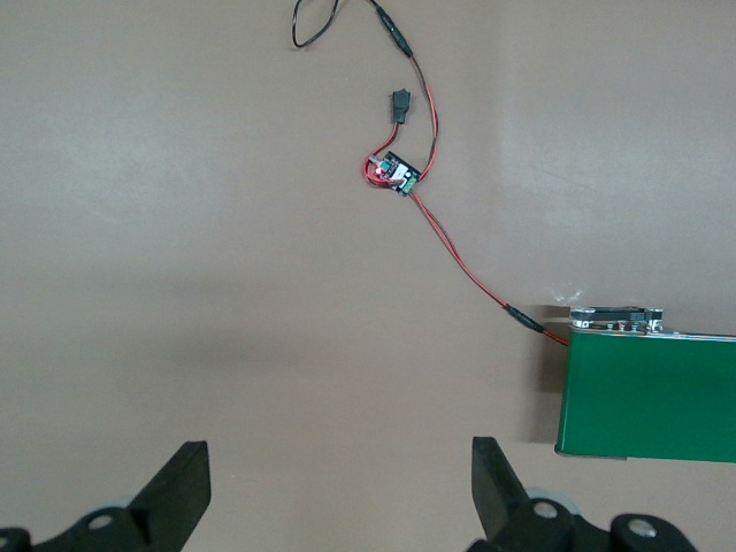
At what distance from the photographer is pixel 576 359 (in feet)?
1.702

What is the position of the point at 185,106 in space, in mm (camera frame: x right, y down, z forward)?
(-230, -216, 548)

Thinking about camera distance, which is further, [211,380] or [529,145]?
[211,380]

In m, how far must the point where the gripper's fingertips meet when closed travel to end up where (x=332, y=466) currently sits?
0.487

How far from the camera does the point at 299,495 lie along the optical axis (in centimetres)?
61.6

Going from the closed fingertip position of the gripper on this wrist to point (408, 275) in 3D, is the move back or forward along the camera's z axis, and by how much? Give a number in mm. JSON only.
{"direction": "forward", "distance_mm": 409}

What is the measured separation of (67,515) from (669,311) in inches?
34.21

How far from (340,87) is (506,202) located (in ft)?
0.817

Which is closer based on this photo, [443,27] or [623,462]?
[443,27]

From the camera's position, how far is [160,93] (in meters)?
0.546

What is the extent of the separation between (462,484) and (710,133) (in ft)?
1.803

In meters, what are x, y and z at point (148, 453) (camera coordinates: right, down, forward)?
(-0.307, 0.238, 0.610)

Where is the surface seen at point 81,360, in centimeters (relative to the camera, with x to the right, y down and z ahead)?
(-39.0, 10.7, 59.4)

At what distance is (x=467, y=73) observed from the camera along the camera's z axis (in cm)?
53.8

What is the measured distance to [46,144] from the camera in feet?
1.823

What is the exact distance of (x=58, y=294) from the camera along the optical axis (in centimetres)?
58.2

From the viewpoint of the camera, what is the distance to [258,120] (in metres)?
0.549

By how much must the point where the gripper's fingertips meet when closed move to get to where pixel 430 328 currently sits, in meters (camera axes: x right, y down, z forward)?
(0.087, -0.001, 0.418)

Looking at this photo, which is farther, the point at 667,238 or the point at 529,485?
the point at 529,485

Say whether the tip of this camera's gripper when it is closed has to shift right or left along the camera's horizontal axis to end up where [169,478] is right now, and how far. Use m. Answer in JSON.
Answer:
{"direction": "left", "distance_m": 0.046}

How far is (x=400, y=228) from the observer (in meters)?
0.565

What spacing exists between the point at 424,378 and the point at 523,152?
31.5 centimetres

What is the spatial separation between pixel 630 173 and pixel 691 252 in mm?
131

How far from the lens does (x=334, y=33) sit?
53.4 cm

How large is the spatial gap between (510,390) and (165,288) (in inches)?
18.67
